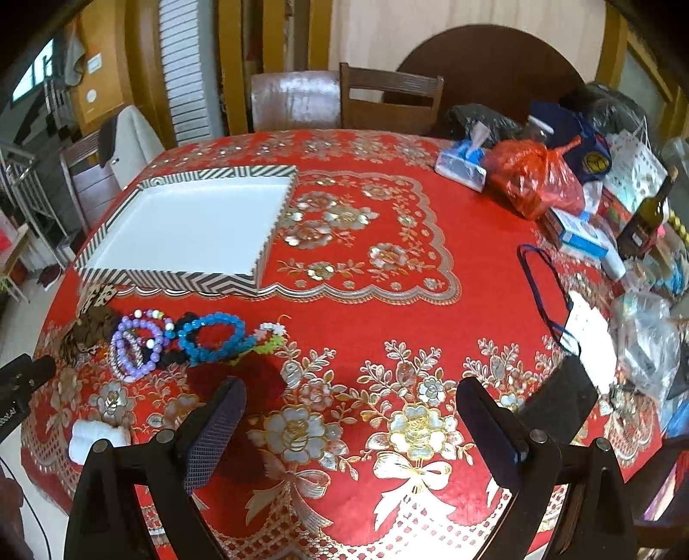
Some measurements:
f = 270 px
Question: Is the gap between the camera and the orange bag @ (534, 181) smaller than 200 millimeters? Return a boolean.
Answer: false

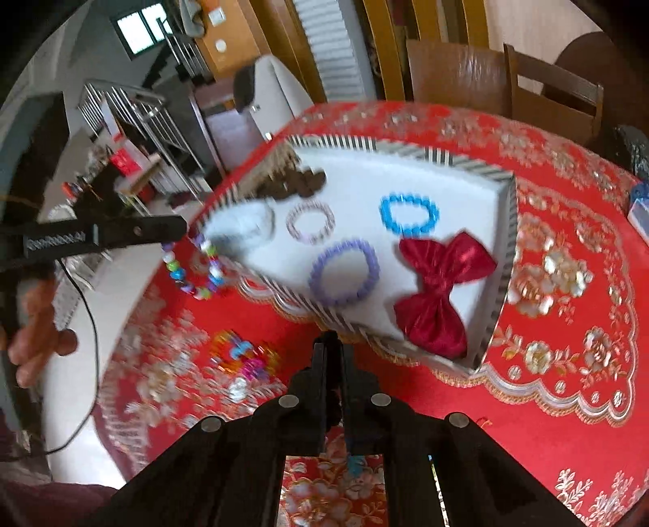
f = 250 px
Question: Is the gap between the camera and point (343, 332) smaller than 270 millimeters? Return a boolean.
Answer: true

